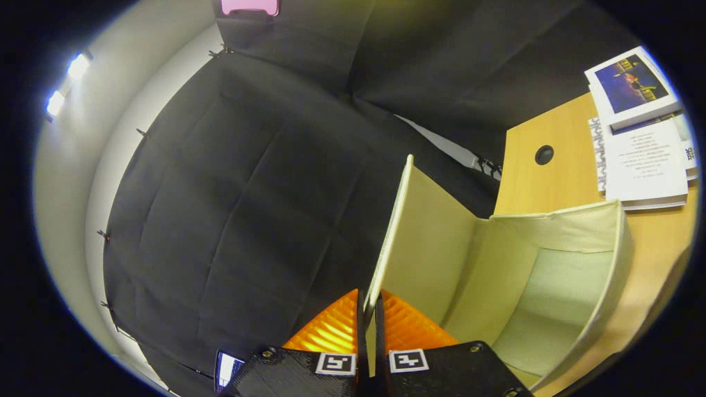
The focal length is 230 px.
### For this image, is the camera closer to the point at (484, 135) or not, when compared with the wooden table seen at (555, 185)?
no

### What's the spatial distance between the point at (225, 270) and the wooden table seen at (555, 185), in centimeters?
104.6 centimeters

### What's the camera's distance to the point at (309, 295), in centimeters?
75.9 centimeters

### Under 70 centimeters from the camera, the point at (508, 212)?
yes

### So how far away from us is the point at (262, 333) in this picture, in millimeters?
699 millimeters

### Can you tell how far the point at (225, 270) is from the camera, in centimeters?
73.2 centimeters

